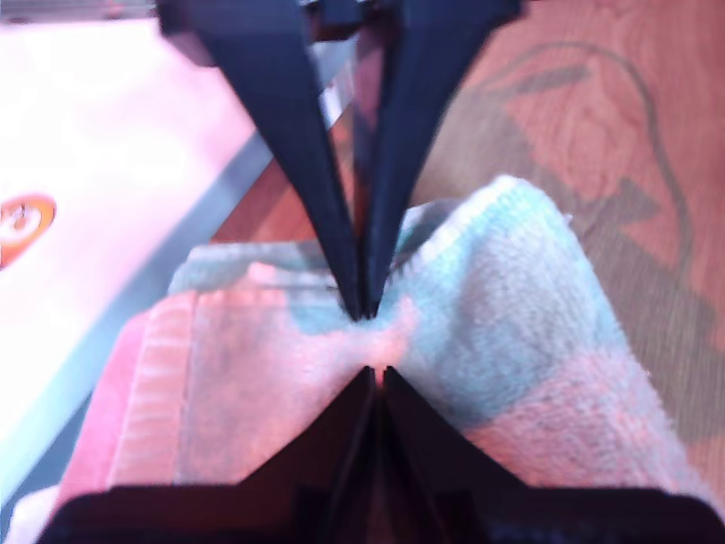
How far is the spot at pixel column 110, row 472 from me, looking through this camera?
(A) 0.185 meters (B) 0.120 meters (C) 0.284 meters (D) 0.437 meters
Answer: B
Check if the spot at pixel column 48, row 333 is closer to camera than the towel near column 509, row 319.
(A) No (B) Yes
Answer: A
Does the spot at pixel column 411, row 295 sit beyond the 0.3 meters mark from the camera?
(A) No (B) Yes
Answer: A
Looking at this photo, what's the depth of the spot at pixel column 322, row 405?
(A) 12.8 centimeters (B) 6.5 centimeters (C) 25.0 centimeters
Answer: A
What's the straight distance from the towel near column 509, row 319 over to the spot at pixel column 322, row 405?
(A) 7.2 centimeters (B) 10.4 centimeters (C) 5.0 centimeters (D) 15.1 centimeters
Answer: C
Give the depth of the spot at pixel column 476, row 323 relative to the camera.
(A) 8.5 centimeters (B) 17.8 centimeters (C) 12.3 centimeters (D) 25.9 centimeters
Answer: C
